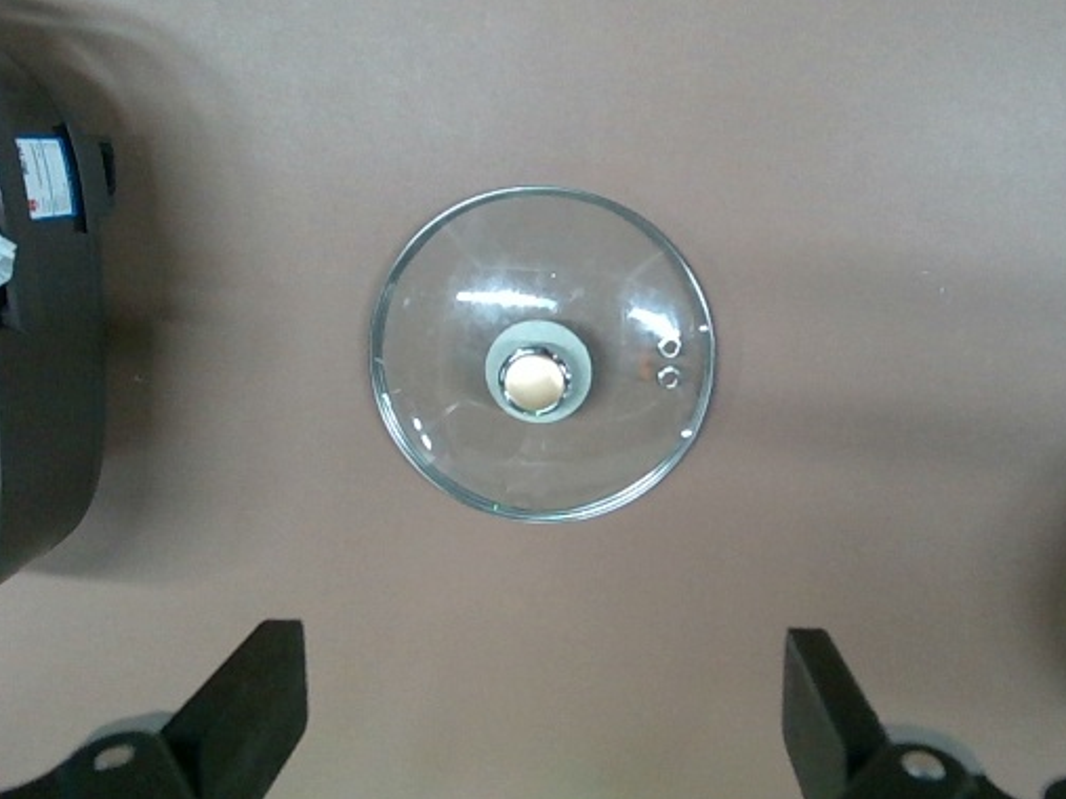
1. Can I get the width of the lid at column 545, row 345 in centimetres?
Around 23.8 cm.
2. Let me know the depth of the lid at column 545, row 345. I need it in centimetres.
Around 52.4 cm.
